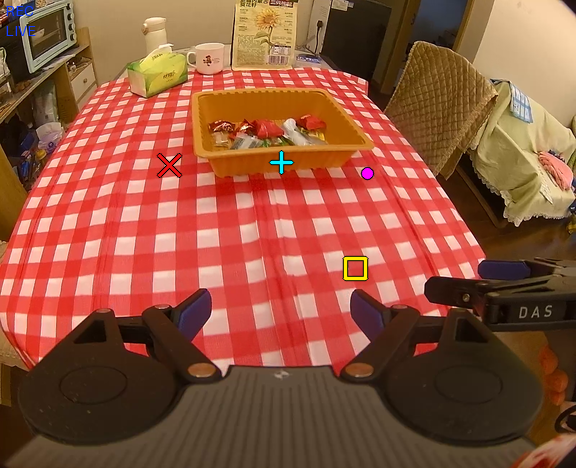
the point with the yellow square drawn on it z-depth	33.3 cm
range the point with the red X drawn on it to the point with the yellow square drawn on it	33.1 cm
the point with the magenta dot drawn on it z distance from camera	45.5 cm
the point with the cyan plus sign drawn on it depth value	40.1 cm
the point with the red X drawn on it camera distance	41.2 cm
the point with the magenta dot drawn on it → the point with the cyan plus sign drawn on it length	16.3 cm
